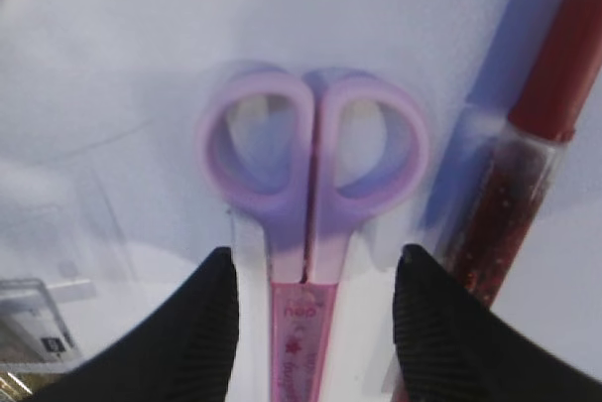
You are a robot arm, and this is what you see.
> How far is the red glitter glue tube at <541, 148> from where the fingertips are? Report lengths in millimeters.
58
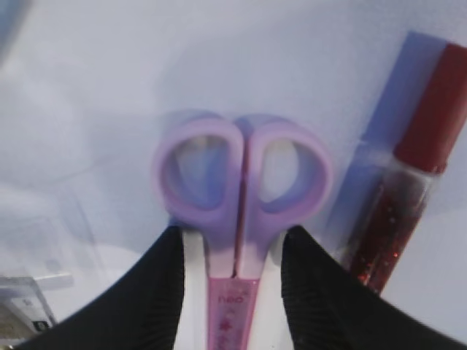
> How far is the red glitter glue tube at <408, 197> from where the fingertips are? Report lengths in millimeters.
56
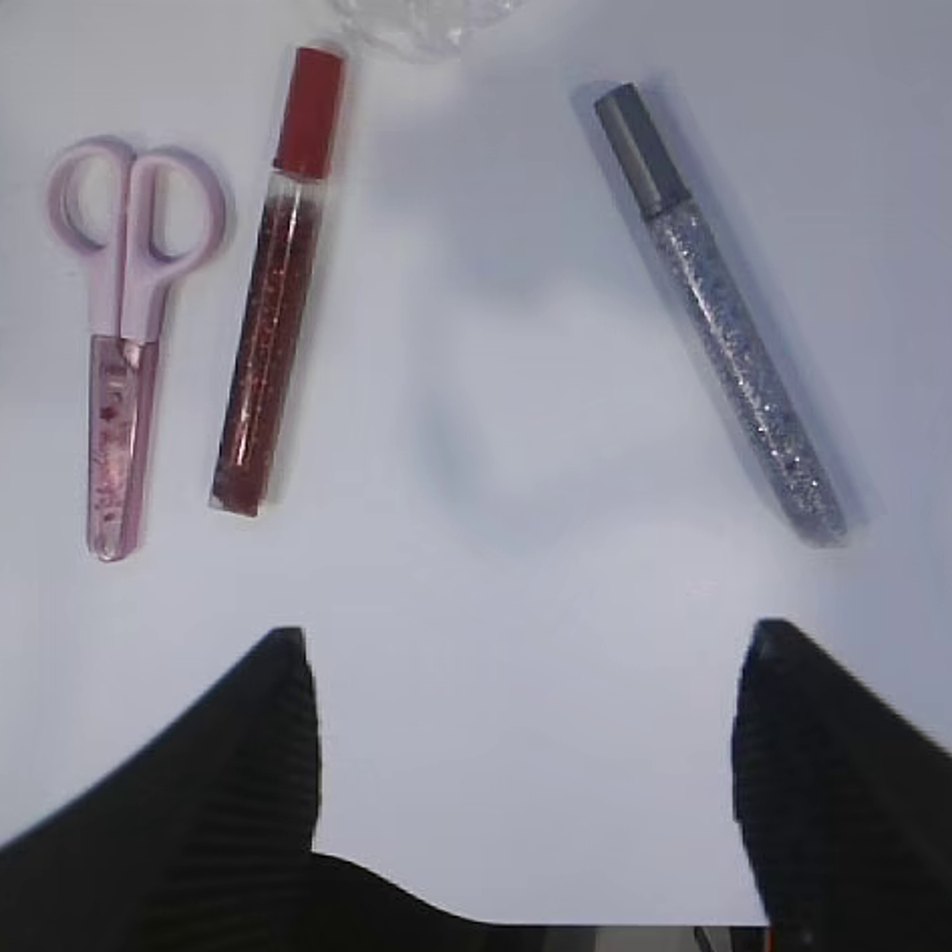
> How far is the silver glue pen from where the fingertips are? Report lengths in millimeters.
151
